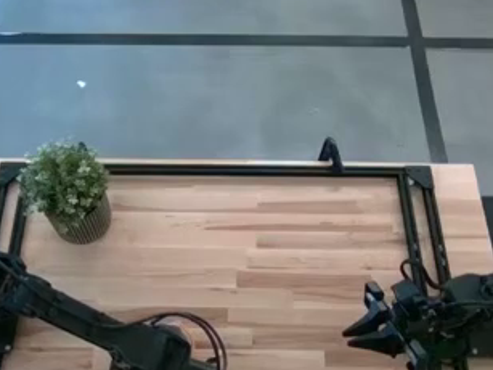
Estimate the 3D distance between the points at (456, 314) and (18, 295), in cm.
65.5
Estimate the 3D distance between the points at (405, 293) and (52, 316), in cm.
53.3
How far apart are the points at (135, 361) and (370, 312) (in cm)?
40.9
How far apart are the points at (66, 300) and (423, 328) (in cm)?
56.6
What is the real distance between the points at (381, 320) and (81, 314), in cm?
50.6
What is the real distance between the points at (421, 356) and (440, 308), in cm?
11.3
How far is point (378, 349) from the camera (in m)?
0.84
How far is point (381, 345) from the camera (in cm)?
84.3
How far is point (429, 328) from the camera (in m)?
0.84
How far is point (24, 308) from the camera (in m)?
0.65
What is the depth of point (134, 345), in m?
0.71
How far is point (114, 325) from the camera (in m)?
0.71
